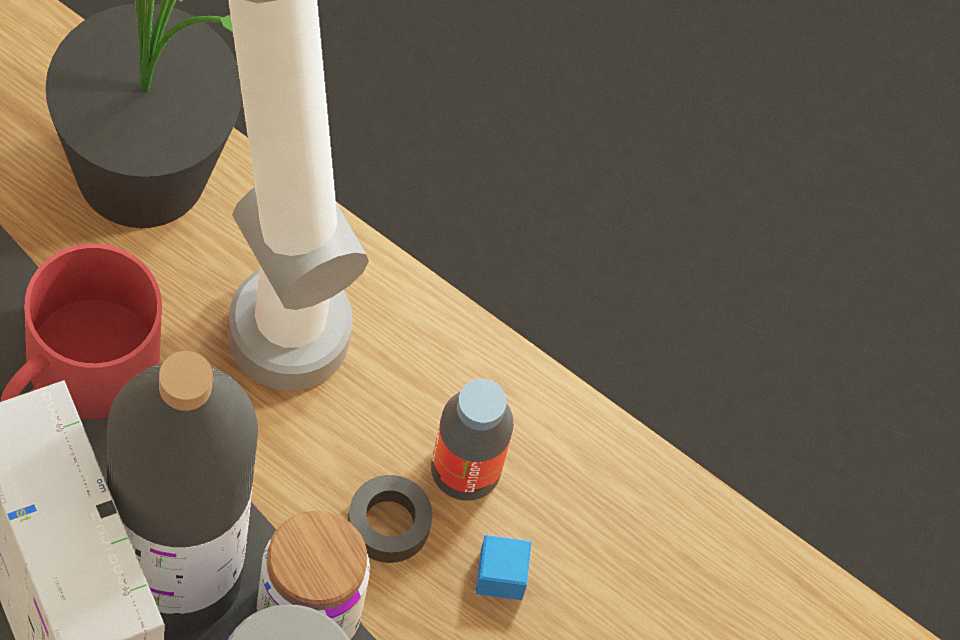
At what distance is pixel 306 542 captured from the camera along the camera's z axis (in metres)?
2.27

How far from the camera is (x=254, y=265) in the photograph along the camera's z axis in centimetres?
245.3

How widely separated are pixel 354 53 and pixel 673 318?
1.307 feet

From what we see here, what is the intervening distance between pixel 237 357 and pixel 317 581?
0.699 feet

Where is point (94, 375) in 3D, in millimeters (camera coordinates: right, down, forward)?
(-244, 35, 2330)

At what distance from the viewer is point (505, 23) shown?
351.0cm

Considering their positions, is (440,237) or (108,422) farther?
(440,237)

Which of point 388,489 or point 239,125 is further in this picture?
point 239,125

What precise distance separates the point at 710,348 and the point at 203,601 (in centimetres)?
117.0

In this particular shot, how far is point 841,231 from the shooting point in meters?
3.45

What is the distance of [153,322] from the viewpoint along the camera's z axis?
2.39 metres

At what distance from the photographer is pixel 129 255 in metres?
2.35

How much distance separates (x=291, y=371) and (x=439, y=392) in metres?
0.10

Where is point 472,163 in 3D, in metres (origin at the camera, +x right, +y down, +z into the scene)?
(-0.007, -0.147, 3.443)

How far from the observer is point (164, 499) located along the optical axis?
2.13 m

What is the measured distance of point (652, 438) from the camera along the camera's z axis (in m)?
2.43

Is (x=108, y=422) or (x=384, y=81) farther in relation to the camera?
(x=384, y=81)
